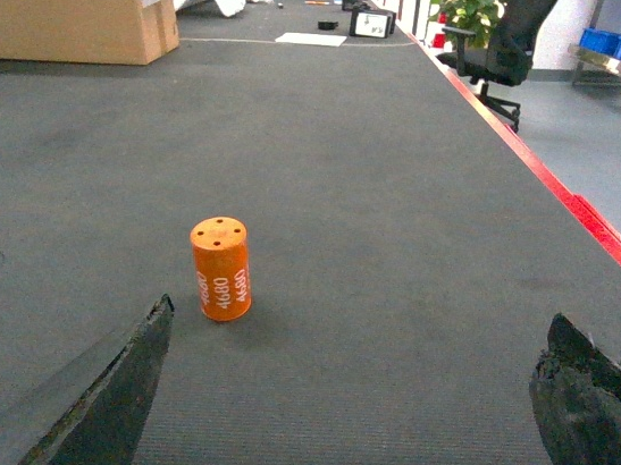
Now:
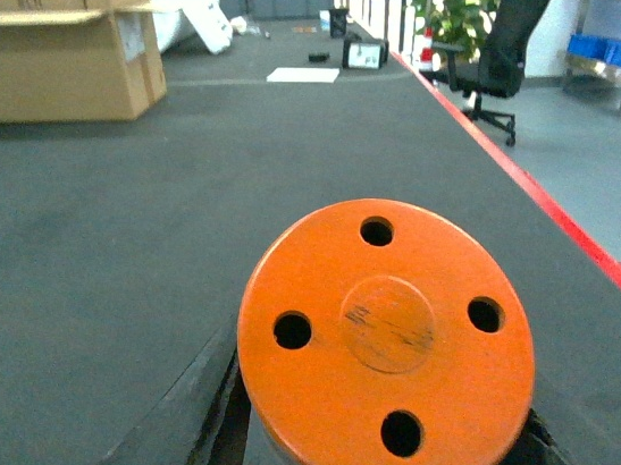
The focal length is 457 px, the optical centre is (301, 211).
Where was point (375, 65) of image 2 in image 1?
[381, 34]
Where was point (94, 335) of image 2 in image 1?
[104, 215]
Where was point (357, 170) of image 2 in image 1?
[351, 115]
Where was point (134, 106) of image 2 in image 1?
[147, 50]
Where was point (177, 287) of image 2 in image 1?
[179, 187]
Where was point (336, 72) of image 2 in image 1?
[343, 38]
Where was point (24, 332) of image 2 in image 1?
[43, 210]
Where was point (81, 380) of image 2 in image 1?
[92, 243]
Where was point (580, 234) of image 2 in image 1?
[546, 172]
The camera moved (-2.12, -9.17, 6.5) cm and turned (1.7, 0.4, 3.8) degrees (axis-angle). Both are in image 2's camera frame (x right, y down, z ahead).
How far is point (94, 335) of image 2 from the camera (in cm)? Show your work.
In image 1: (104, 215)
Lens distortion: small
Corrected for the turn = (104, 215) rotated by (-1.7, -0.4, -3.8) degrees = (101, 242)
Disparity in y = 242 - 335 = -93 px
Pixels from centre = 242 - 211 = 31 px
Depth = (focal length * move down - pixels from centre * move ahead) / disparity = (457 * (-9.17) - 31 * 6.5) / (-93) = (-4190.69 - 201.5) / (-93) = -4392.19 / (-93) = 47.2 cm
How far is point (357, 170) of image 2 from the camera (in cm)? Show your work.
In image 1: (351, 115)
Lens distortion: small
Corrected for the turn = (351, 115) rotated by (-1.7, -0.4, -3.8) degrees = (342, 126)
Disparity in y = 126 - 170 = -44 px
Pixels from centre = 126 - 211 = -85 px
Depth = (focal length * move down - pixels from centre * move ahead) / disparity = (457 * (-9.17) - (-85) * 6.5) / (-44) = (-4190.69 - (-552.5)) / (-44) = -3638.19 / (-44) = 82.7 cm
